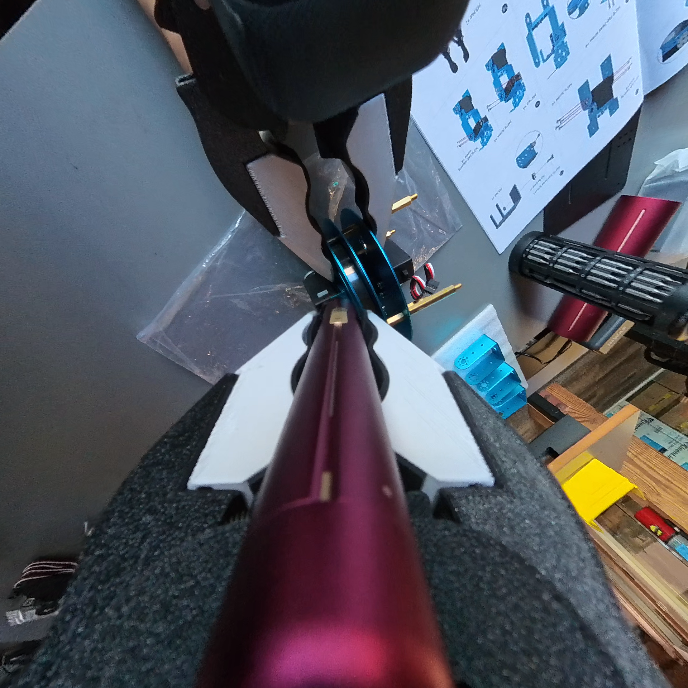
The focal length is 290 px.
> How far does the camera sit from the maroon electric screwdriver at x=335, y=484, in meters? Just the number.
0.045
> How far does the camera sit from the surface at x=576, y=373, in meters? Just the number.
2.489
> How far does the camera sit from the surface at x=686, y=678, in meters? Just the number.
4.696
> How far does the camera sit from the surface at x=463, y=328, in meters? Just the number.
0.414
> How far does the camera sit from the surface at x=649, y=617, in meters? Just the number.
4.865
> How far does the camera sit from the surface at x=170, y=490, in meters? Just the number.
0.062
